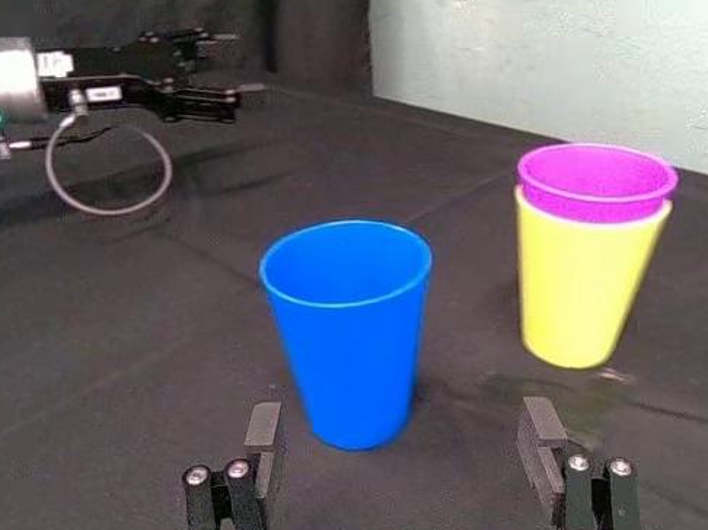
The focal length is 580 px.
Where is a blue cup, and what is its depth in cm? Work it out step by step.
Position in the image: (345, 283)
Endpoints: (332, 223), (399, 429)
Span in pixels = √((399 − 332)² + (429 − 223)²) = 217 px
Real span ≈ 9.2 cm
Depth = focal length × real span ÷ span in pixels = 580 × 9.2 ÷ 217 = 24.6 cm
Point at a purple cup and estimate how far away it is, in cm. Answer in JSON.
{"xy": [587, 182], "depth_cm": 27.8}
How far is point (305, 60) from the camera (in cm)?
94.8
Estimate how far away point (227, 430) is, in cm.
25.6
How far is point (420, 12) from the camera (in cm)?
94.7
